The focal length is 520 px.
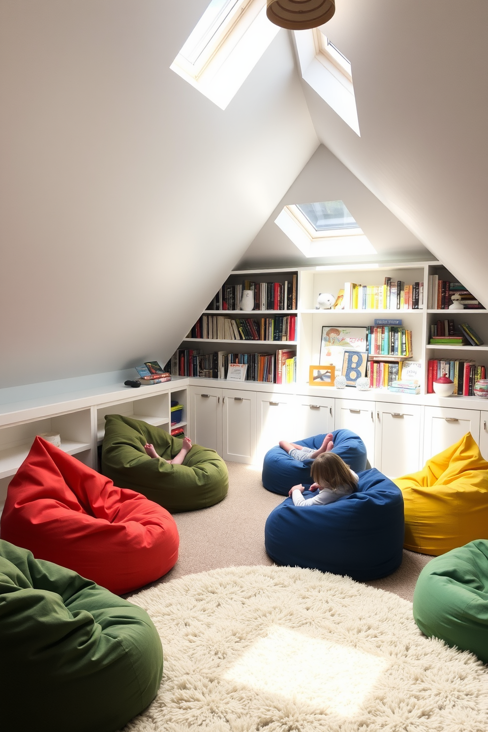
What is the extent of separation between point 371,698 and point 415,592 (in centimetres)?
62

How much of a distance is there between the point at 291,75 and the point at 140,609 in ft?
10.3

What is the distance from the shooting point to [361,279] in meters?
4.98

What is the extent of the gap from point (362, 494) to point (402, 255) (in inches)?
101

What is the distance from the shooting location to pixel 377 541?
9.46 feet

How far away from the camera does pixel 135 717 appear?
188 cm

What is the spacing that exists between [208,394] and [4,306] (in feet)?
8.39

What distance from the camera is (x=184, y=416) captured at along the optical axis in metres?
5.40

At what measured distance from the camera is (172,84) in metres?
2.63

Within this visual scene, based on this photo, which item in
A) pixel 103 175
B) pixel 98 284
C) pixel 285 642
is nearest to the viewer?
pixel 285 642

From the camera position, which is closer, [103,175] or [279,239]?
[103,175]

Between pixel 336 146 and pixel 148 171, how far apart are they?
4.91 ft

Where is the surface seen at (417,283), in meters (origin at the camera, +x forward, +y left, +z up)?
(4.44, -1.48, 0.71)

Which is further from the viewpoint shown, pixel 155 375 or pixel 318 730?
pixel 155 375

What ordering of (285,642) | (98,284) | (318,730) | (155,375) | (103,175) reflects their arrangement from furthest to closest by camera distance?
(155,375), (98,284), (103,175), (285,642), (318,730)

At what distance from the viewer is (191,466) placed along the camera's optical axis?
425 centimetres

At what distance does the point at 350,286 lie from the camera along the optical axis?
475cm

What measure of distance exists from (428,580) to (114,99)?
265cm

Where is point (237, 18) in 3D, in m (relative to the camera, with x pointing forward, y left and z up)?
(2.96, 0.04, 1.98)

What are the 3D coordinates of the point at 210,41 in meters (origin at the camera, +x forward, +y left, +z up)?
(2.97, 0.19, 1.85)

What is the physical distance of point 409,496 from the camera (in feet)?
10.6

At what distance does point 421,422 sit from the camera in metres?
4.31

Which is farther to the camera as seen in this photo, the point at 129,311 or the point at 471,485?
the point at 129,311
